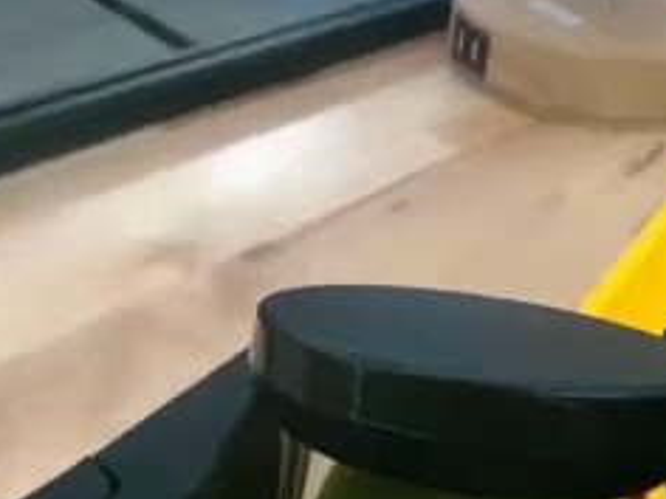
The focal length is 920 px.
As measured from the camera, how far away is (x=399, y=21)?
1.482 feet

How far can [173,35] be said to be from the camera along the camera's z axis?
250.8 centimetres

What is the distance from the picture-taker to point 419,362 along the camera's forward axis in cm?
7.9

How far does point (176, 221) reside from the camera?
0.327m

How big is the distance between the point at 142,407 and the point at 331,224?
10.3cm

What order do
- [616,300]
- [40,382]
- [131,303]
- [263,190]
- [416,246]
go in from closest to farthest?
[616,300]
[40,382]
[131,303]
[416,246]
[263,190]

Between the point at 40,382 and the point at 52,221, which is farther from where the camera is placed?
the point at 52,221

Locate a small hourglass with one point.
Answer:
(464, 460)

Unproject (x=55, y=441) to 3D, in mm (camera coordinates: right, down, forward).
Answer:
(-71, 49, 244)

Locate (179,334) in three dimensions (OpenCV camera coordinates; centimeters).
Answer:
(-4.5, 2.5, 27.8)

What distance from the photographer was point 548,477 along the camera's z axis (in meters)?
0.075

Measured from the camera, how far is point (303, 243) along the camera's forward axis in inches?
12.48

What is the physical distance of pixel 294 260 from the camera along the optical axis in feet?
1.015

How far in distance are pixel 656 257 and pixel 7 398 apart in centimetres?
17.6

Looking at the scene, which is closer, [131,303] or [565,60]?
[131,303]

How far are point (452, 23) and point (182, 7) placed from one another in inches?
93.96

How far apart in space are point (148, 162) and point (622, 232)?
182 millimetres

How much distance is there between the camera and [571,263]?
310 mm
